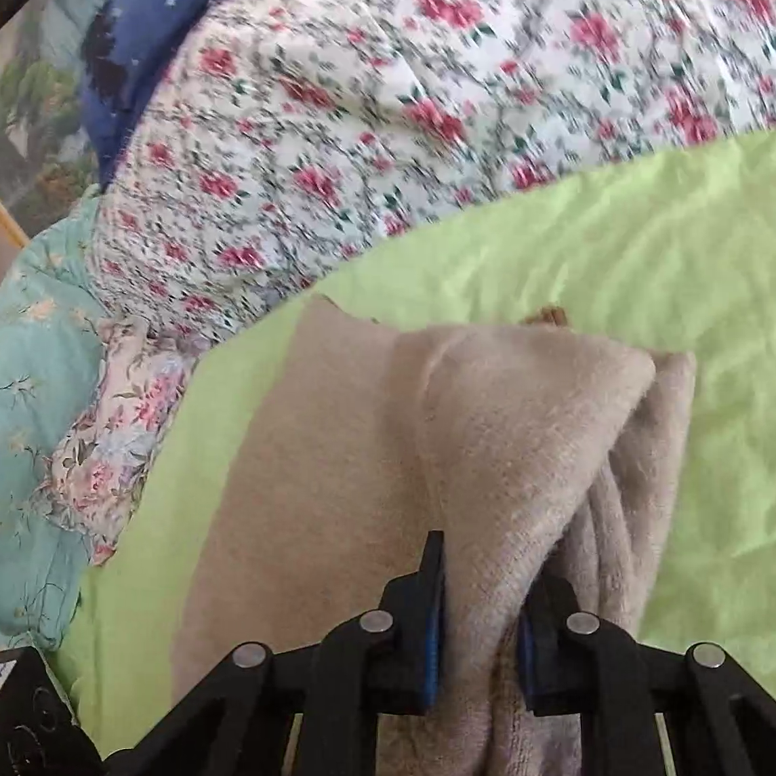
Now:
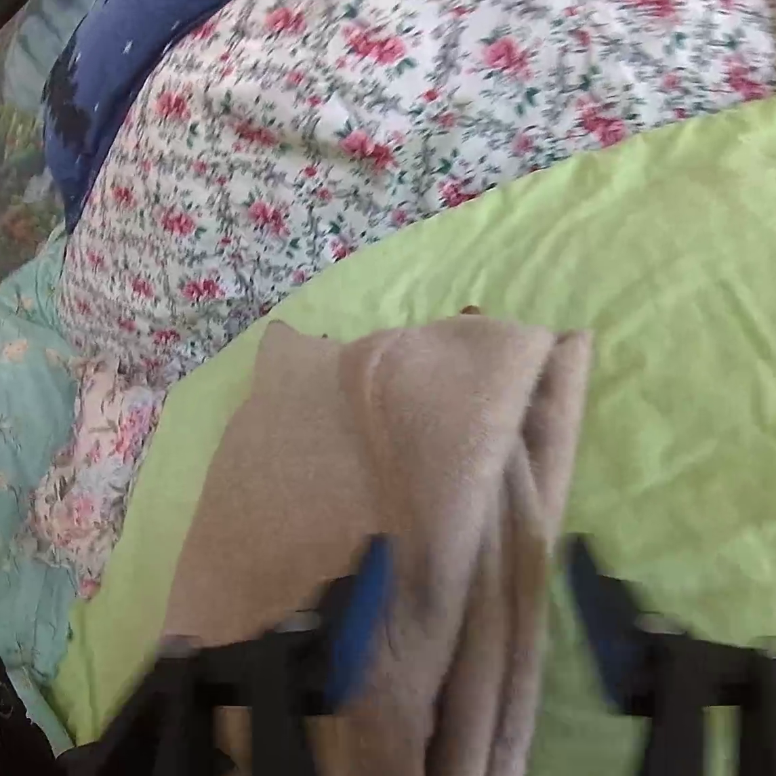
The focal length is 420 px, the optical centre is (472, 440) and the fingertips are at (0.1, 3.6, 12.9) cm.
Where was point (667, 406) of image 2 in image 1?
[775, 459]
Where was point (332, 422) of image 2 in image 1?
[380, 418]
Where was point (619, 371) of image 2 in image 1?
[724, 409]
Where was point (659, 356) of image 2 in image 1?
[770, 397]
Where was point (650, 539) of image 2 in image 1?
[747, 611]
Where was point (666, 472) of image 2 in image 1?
[769, 534]
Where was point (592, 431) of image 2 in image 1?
[692, 476]
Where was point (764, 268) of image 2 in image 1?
out of view
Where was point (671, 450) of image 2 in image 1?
out of view
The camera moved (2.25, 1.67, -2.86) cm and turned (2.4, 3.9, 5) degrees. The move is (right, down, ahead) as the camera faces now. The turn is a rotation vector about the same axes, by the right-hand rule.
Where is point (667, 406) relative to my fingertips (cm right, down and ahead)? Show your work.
Match in image 1: (775, 459)
Lens distortion: too large to triangulate
Depth by eye ≈ 16.0 cm
Right of the camera ≈ 8.0 cm
Down from the camera ≈ -1.4 cm
From the fingertips = (right, down, depth) − fingertips = (8.0, -1.4, 16.0) − (0.1, 3.6, 12.9) = (7.9, -5.0, 3.1) cm
Is that point where the fingertips would close? no
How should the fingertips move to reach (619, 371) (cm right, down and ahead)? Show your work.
Match in image 1: (724, 409)
Lens distortion: too large to triangulate
Depth by eye ≈ 18.2 cm
Right of the camera ≈ 6.7 cm
Down from the camera ≈ -3.1 cm
From the fingertips = (right, down, depth) − fingertips = (6.7, -3.1, 18.2) − (0.1, 3.6, 12.9) = (6.6, -6.7, 5.3) cm
Is that point where the fingertips would close? no
